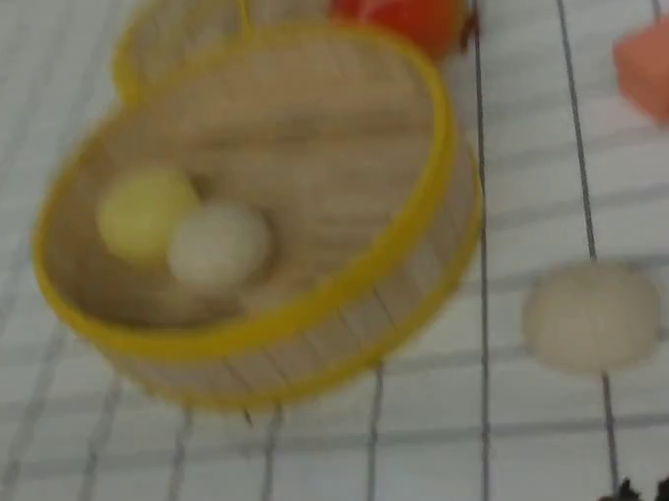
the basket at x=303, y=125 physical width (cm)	19.7
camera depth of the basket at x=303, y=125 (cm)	48.7
